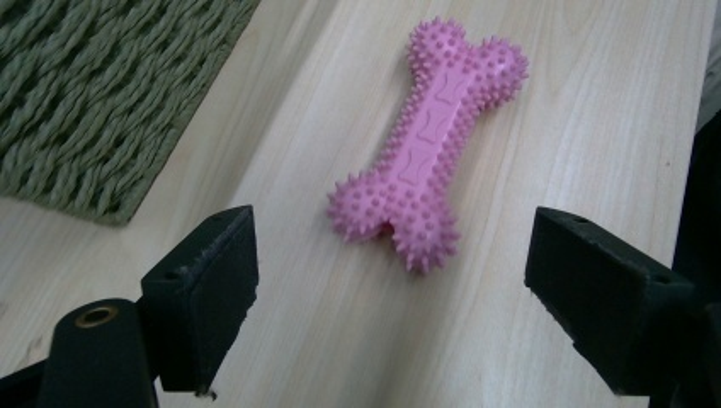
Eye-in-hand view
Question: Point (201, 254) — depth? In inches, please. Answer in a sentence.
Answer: The camera is 2.9 inches from point (201, 254).

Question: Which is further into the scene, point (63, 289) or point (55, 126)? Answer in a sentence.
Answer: Point (63, 289) lies farther out.

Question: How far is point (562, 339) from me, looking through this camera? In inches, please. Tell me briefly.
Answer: 6.3 inches.

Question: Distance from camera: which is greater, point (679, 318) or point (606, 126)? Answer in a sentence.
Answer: Point (606, 126), it's more distant.

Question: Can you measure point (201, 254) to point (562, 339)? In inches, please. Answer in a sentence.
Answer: It comes to 6.2 inches.

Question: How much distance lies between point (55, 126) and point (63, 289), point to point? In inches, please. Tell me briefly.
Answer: approx 3.5 inches

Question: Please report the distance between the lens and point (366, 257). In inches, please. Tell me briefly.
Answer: Looks like 6.9 inches.

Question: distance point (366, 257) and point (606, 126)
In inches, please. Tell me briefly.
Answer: 5.4 inches

